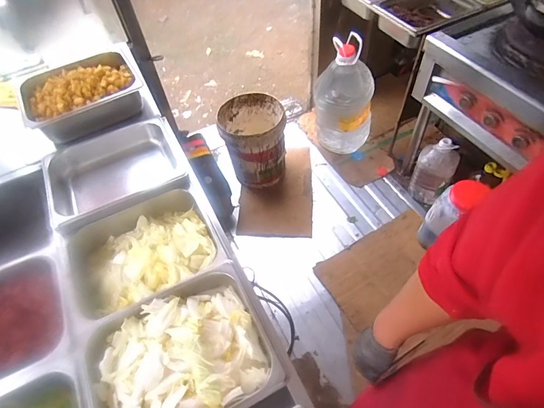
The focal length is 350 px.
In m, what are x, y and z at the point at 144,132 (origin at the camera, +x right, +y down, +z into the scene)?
(-0.364, -0.206, 1.003)

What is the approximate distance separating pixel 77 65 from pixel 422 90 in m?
1.207

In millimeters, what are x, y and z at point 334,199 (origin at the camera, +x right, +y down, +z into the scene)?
(306, -23, 1706)

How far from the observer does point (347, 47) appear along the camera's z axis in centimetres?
147.2

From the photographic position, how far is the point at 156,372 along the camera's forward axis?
611 millimetres

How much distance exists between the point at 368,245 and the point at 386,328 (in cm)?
104.4

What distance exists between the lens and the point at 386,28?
4.675ft

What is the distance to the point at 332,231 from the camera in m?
1.564

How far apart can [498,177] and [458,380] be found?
3.855 feet

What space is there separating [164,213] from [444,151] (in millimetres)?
1129

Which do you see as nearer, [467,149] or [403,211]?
[403,211]

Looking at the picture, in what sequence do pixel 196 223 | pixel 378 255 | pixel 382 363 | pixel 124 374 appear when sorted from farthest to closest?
pixel 378 255, pixel 196 223, pixel 124 374, pixel 382 363

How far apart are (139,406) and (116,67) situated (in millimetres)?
958

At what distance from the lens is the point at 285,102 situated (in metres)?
2.337

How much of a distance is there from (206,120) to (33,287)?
2.171 m

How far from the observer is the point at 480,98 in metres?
1.168

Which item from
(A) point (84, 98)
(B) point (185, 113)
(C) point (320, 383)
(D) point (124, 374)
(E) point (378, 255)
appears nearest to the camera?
(D) point (124, 374)

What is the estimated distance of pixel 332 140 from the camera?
180.9cm

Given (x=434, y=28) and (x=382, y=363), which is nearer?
(x=382, y=363)

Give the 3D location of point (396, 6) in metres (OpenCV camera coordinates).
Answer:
(0.505, -0.801, 1.422)

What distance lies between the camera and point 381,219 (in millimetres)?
1601

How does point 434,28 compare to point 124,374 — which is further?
point 434,28

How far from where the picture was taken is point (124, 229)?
87.1 cm
